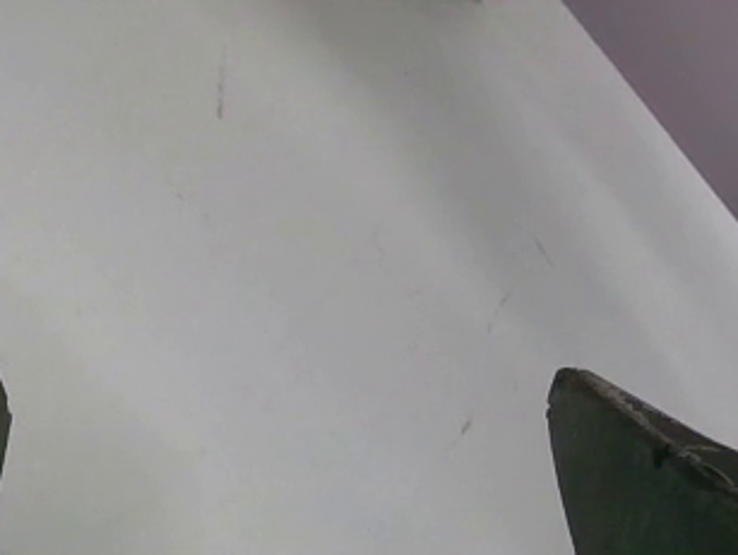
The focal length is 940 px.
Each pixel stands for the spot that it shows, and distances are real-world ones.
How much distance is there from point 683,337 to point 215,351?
26.0 centimetres

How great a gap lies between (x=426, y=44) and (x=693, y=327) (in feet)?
0.608

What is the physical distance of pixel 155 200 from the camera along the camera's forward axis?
280 mm

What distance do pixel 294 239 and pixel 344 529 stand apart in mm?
96

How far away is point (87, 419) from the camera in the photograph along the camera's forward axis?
0.778 ft

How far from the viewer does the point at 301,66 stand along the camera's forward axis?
351 mm

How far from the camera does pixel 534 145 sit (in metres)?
0.434

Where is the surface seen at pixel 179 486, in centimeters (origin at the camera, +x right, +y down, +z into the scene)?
(-5.1, 5.6, 24.7)

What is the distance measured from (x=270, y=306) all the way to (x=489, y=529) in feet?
0.345

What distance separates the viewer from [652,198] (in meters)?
0.485

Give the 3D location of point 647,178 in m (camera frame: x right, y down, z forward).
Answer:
(0.141, -0.050, 0.491)

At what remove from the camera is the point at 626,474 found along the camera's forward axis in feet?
0.394

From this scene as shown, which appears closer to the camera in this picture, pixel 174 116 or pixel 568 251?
pixel 174 116

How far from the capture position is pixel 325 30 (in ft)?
1.210

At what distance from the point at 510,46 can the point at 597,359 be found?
0.158 metres

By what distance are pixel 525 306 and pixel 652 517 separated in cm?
26.7

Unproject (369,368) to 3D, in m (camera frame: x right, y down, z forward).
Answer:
(0.000, 0.030, 0.309)

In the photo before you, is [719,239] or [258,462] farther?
[719,239]

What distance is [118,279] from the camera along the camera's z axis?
0.261 metres

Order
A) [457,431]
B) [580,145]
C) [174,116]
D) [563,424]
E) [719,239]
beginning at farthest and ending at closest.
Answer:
[719,239], [580,145], [457,431], [174,116], [563,424]

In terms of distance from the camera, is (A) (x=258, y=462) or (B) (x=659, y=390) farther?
(B) (x=659, y=390)

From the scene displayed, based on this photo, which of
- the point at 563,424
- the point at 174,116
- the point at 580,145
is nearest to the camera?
the point at 563,424

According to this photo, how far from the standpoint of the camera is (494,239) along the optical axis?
1.259ft
